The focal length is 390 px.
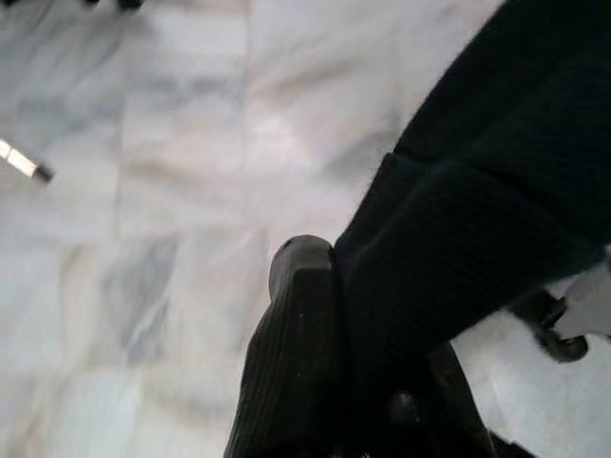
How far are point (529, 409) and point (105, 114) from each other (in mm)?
986

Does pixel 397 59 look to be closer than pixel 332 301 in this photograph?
No

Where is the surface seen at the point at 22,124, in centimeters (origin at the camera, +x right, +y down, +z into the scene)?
(-64.7, -23.6, 85.3)

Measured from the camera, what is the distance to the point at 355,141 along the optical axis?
0.771 m

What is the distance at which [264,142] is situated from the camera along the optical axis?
2.568 ft

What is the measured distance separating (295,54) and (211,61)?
184mm

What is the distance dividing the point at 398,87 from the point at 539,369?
1.907 ft

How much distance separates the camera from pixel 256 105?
80.5 centimetres

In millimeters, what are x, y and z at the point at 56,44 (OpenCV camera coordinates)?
(-593, -431, 886)

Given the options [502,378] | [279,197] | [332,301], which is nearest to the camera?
[332,301]

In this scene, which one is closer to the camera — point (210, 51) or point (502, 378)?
point (502, 378)

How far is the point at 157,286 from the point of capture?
0.732m

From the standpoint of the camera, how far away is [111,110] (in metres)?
0.835

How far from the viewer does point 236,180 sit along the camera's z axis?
0.767m

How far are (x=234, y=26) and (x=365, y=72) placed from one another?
31.1 cm

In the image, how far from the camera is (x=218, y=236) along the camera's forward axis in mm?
739

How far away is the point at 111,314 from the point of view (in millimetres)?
735

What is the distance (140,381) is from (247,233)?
1.079ft

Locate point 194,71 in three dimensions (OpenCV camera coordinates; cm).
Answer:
(-25.5, -34.5, 83.4)

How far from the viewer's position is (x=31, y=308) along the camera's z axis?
773mm

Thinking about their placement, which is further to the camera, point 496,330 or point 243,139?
point 243,139

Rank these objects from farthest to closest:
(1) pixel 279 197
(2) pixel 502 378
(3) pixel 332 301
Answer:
(1) pixel 279 197, (2) pixel 502 378, (3) pixel 332 301

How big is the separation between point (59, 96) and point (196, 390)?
0.709 m
